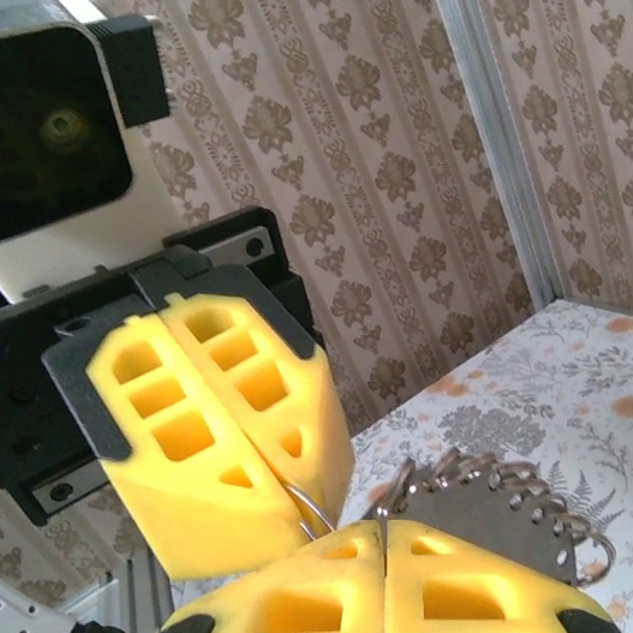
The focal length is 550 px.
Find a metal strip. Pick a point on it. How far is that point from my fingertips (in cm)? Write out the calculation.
Where the fingertips would meet: at (384, 548), depth ≈ 9.3 cm
Metal strip: at (465, 31), depth ≈ 77.3 cm
Forward = object depth - fingertip depth = 77.3 - 9.3 = 68.0 cm
Right of the fingertips ≈ 12.4 cm
Down from the fingertips ≈ -46.9 cm
Distance = sqrt(forward^2 + right^2 + down^2) = sqrt(68.0^2 + 12.4^2 + (-46.9)^2) = 83.5 cm
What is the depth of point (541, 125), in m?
0.787
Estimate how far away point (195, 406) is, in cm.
11.3
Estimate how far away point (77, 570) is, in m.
0.734
